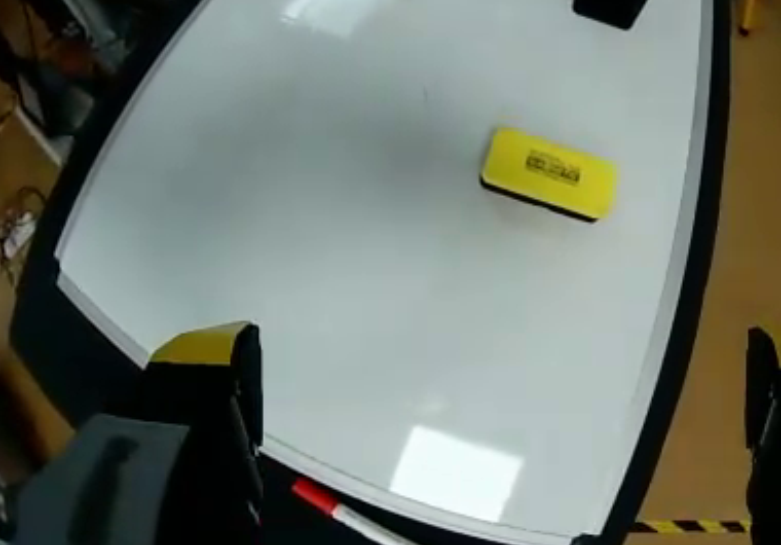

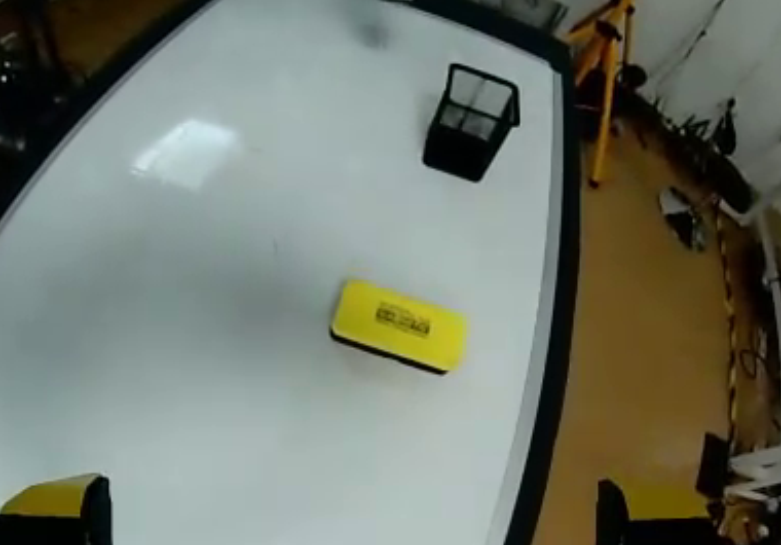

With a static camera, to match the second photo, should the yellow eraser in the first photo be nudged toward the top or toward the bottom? toward the bottom
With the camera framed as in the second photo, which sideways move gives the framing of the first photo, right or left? left
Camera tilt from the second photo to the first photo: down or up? down
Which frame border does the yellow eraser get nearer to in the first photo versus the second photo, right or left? right
